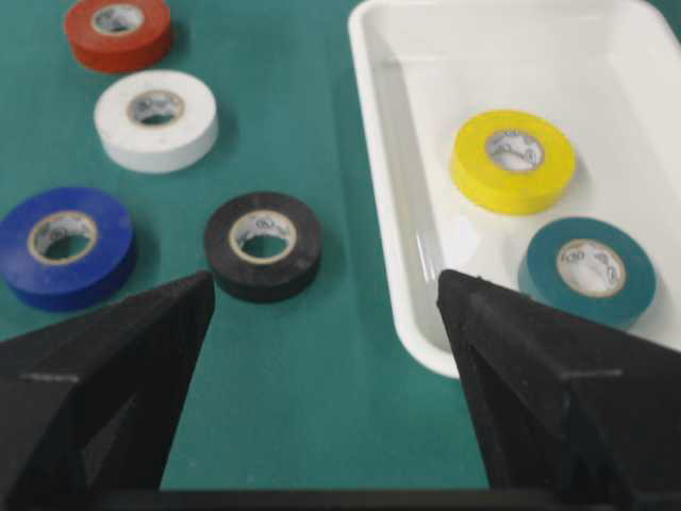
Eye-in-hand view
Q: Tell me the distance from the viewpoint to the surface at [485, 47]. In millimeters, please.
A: around 497 millimeters
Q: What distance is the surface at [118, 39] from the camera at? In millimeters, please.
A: around 478 millimeters
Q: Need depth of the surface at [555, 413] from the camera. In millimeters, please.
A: around 93 millimeters
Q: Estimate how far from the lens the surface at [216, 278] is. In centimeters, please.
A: around 38 centimeters
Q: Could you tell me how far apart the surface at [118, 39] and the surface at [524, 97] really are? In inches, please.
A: around 11 inches
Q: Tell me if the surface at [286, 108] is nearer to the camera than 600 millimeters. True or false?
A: true
